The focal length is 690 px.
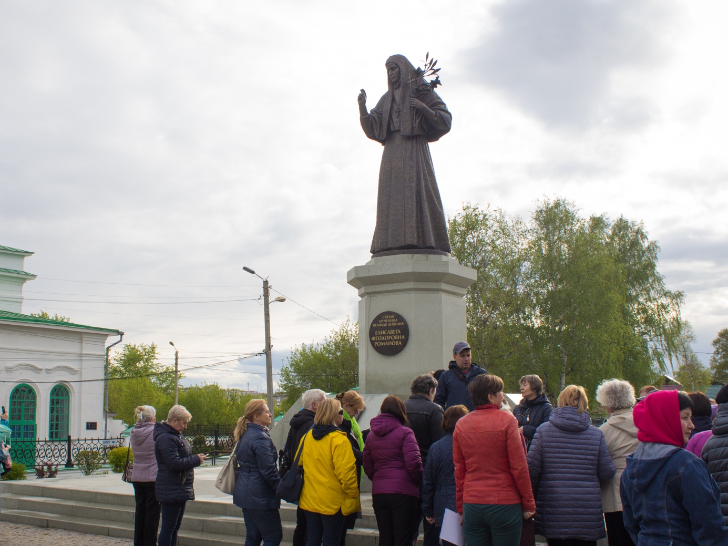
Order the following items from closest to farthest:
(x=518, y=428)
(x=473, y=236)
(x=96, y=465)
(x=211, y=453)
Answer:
(x=518, y=428) → (x=96, y=465) → (x=211, y=453) → (x=473, y=236)

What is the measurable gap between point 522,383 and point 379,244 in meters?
4.68

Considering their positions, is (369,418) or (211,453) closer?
(369,418)

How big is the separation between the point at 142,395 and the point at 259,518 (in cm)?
6000

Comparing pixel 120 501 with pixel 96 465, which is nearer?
pixel 120 501

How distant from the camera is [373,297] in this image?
10393 millimetres

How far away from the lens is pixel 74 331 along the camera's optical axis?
2860 centimetres

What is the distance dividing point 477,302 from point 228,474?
1049 inches

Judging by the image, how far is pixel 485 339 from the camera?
32131 mm

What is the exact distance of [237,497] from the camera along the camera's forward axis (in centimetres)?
650

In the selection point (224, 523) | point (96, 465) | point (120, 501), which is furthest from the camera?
point (96, 465)

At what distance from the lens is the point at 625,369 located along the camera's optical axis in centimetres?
3496

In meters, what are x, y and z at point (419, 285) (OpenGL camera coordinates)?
(0.81, -0.19, -10.20)

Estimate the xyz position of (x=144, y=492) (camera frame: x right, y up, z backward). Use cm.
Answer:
(-275, -275, -843)

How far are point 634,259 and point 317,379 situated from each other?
749 inches

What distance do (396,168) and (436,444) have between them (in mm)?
5942

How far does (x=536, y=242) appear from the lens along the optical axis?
33840mm

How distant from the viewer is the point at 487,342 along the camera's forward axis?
3207 centimetres

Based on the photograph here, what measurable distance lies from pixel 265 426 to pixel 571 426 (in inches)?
115

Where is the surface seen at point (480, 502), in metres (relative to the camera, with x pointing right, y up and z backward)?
(0.84, -1.66, -5.05)

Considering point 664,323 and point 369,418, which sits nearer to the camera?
point 369,418

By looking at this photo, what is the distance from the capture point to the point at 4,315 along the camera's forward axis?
90.3 feet

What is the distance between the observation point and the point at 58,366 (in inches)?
1103
